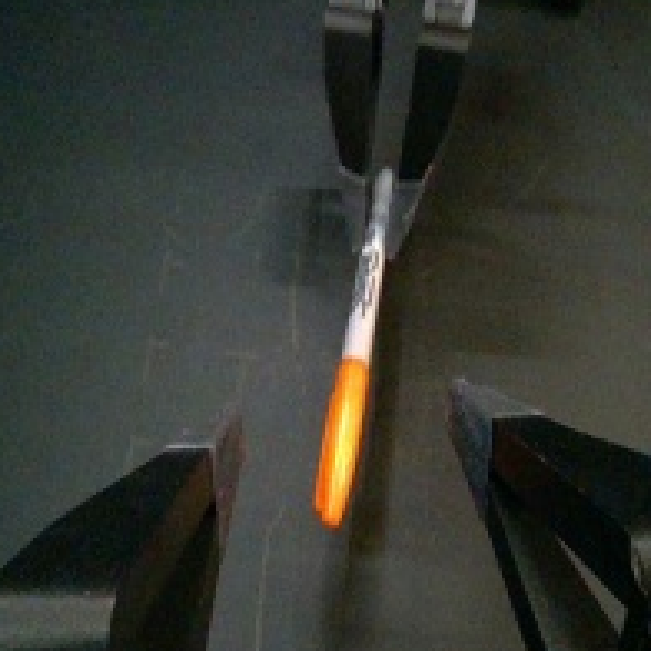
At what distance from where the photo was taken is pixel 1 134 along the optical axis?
1.098 feet

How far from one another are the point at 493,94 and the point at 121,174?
24.2cm

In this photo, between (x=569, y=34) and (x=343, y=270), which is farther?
(x=569, y=34)

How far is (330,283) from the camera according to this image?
0.292 metres

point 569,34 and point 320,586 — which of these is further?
point 569,34

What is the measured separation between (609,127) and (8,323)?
14.72 inches

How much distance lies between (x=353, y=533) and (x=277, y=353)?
8.0 centimetres

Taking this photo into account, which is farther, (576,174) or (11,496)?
(576,174)

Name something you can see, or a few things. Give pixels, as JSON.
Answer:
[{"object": "cap", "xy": [340, 450]}]

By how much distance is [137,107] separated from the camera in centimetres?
34.1

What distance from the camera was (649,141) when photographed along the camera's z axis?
0.328m

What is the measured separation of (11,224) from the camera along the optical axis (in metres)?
0.310

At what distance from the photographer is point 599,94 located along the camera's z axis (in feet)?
1.125

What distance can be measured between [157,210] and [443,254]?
16.9 cm

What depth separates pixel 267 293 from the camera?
0.290m

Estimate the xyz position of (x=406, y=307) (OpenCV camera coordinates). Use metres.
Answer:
(0.045, -0.007, 0.287)

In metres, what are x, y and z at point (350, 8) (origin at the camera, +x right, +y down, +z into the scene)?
(0.010, -0.091, 0.200)

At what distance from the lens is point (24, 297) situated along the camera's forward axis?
292 mm
